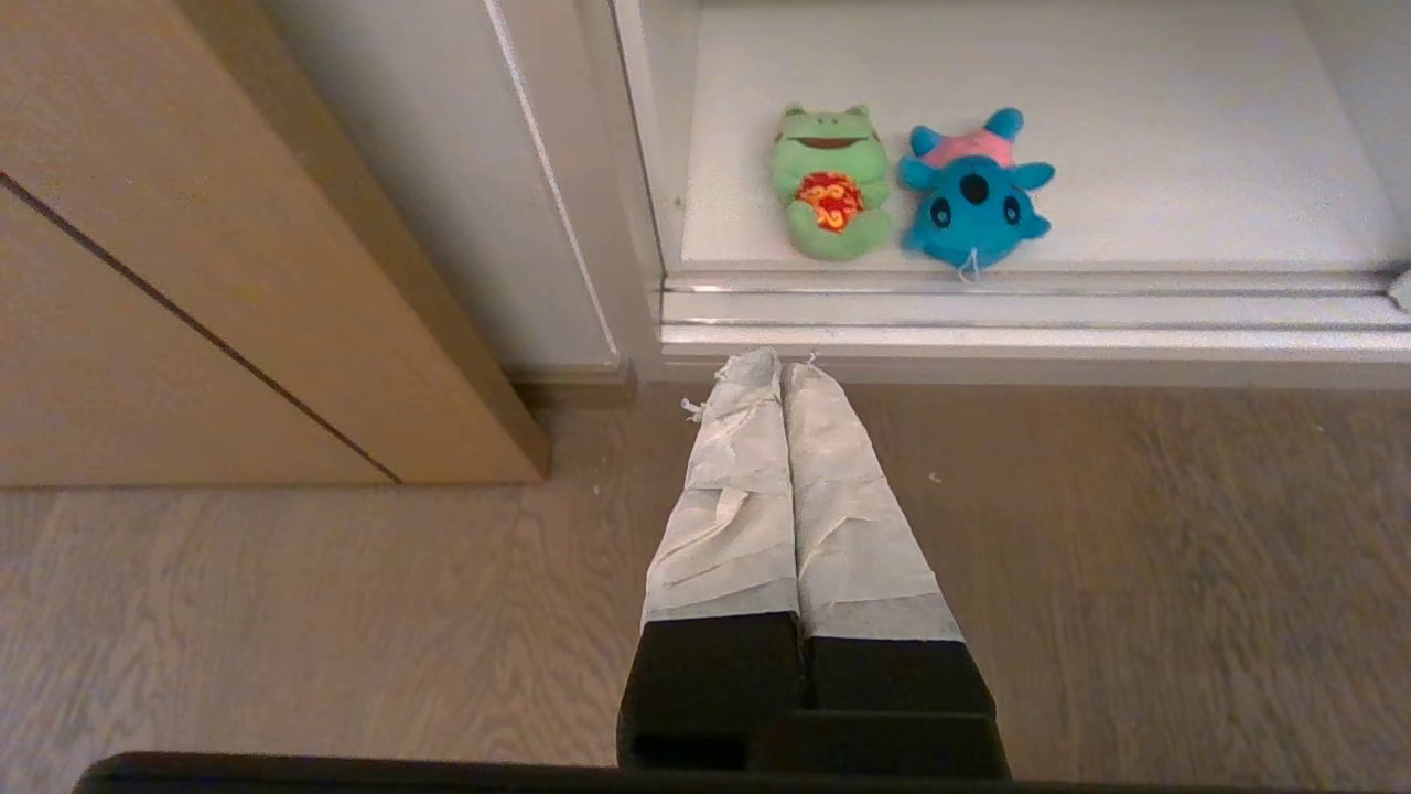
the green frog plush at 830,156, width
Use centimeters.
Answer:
12.6 cm.
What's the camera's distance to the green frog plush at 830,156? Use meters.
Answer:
0.751 m.
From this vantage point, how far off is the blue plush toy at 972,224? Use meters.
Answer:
0.707 m.
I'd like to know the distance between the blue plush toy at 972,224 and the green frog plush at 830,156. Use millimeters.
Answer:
164 mm.
